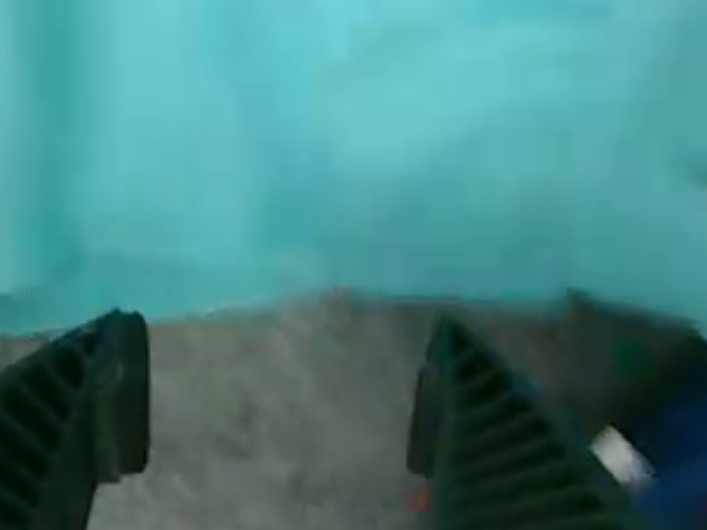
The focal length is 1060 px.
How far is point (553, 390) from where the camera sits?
0.23 m

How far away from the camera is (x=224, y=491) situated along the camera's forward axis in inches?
9.04

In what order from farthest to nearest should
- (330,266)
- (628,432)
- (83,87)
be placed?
(628,432)
(330,266)
(83,87)

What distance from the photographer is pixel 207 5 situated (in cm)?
18.0

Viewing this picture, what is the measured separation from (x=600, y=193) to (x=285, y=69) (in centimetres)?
6.6

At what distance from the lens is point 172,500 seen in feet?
0.75

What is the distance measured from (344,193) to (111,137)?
4.5 cm

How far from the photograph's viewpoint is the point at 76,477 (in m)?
0.11

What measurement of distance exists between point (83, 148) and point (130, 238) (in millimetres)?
20

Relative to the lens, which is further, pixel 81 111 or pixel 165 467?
pixel 165 467

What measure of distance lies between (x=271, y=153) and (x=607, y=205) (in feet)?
0.22

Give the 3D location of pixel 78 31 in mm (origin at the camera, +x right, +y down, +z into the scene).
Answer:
(-48, -41, 178)

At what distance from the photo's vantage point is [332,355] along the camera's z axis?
0.713 feet

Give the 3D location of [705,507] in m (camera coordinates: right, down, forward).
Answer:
(0.062, 0.043, 0.204)

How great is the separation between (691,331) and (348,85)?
3.58 inches

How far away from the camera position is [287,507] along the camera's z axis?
0.769 ft

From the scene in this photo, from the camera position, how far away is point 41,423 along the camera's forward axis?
0.11 metres

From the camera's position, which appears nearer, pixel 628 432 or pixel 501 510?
pixel 501 510

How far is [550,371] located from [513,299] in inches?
0.79

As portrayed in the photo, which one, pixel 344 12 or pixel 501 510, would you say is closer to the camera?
pixel 501 510

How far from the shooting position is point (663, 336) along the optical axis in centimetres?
22.8

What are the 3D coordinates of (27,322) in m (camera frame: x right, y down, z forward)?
(-0.063, 0.011, 0.201)

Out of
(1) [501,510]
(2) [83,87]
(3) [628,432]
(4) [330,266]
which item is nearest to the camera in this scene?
(1) [501,510]
